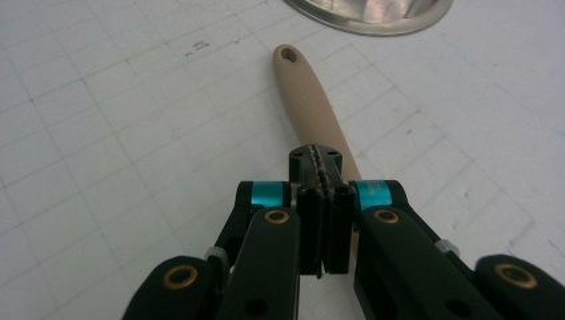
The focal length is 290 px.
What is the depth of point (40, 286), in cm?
11.0
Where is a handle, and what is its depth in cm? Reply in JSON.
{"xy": [303, 95], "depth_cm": 14.7}
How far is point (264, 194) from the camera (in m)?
0.074
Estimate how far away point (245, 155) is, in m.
0.142
